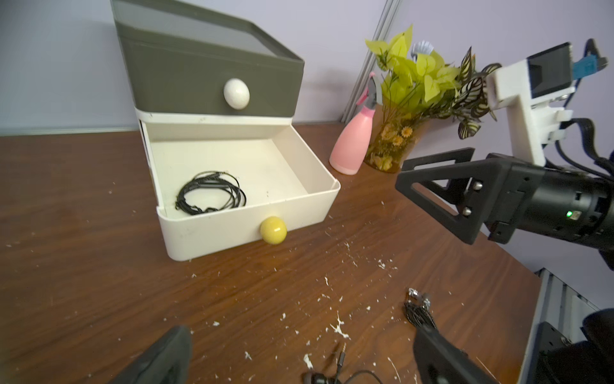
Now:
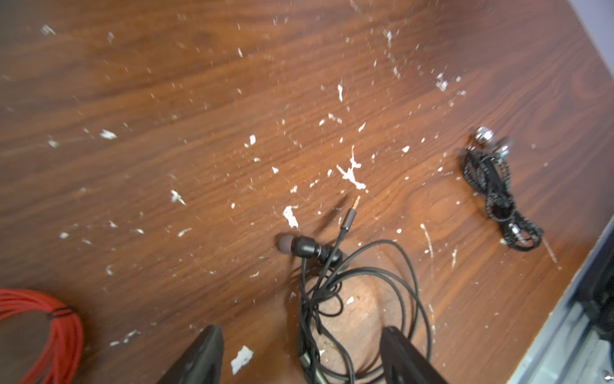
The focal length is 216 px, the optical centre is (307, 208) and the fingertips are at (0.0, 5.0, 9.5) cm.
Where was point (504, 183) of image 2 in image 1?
[431, 323]
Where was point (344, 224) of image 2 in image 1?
[339, 362]
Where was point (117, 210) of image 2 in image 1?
[219, 367]
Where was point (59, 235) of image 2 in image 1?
out of view
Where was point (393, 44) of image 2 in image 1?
[350, 249]
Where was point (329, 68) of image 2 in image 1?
[319, 268]
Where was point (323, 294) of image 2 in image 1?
out of view
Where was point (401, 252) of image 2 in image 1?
[378, 380]
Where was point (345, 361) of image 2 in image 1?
out of view
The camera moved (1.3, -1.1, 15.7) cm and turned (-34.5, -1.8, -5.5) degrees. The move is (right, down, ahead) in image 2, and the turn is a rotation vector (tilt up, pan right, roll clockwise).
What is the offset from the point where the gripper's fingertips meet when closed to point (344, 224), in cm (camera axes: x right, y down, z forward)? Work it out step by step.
Match in image 1: (339, 362)
Lens distortion: small, but non-square pixels can throw off triangulation
Depth ≈ 13.8 cm
Right of the camera = (x − centre x) × depth ÷ focal length = (344 − 307) × 13.8 ÷ 216 = 2.4 cm
Down from the camera = (y − centre y) × depth ÷ focal length = (224 − 208) × 13.8 ÷ 216 = 1.0 cm
Offset = (right, down, depth) − fingertips = (2.4, 1.0, 13.8) − (0.0, 5.0, 9.5) = (2.4, -4.0, 4.3) cm
Is that point where the fingertips would close? no
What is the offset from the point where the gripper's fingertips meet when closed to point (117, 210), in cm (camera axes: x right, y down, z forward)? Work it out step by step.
Match in image 1: (219, 367)
Lens distortion: small
Corrected for the turn = (219, 367) rotated by (34.5, 1.8, 5.5) degrees = (236, 208)
Shift in x = 236 − 117 = 119 px
Pixels from centre = 236 − 307 = -71 px
Depth = (focal length × move right − pixels from centre × move ahead) ÷ shift = (216 × 1.3 − (-71) × 15.7) ÷ 119 = (280.8 − (-1114.7)) ÷ 119 = 1395.5 ÷ 119 = 11.7 cm
Right of the camera = (x − centre x) × depth ÷ focal length = (117 − 307) × 11.7 ÷ 216 = -10.3 cm
Down from the camera = (y − centre y) × depth ÷ focal length = (210 − 208) × 11.7 ÷ 216 = 0.1 cm
Offset = (right, down, depth) − fingertips = (-10.3, 0.1, 11.7) − (0.0, 5.0, 9.5) = (-10.3, -4.9, 2.2) cm
Is that point where the fingertips would close? no
